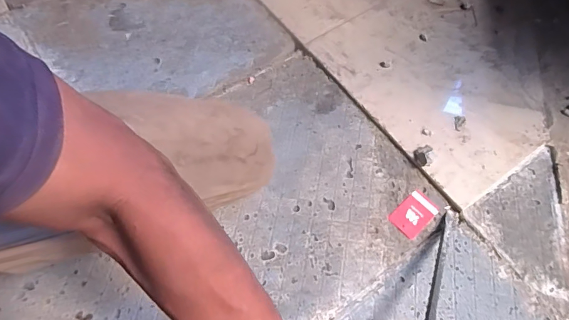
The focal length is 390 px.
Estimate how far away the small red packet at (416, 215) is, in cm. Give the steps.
Edges: (428, 199), (398, 230)
Physical size ≈ 6.3 cm
Apparent size = √((428 − 398)² + (230 − 199)²) = 43 px
Depth = focal length × physical size / apparent size = 390 × 6.3 / 43 = 57.1 cm
